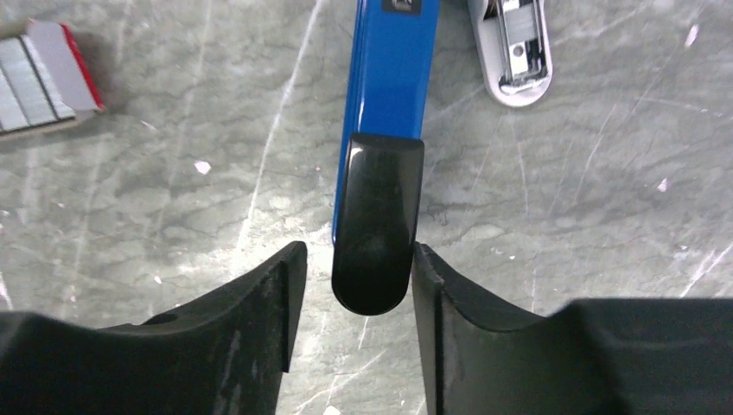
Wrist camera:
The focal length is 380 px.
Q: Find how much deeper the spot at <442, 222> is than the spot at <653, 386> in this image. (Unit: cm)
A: around 15.8 centimeters
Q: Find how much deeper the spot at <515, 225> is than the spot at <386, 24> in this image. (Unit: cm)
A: around 6.6 centimeters
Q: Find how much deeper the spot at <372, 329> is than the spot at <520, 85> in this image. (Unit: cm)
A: around 4.8 centimeters
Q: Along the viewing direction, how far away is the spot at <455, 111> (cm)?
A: around 17.1 centimeters
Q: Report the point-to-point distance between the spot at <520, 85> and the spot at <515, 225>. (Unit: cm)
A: around 6.8 centimeters
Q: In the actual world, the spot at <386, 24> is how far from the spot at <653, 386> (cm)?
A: around 11.9 centimeters
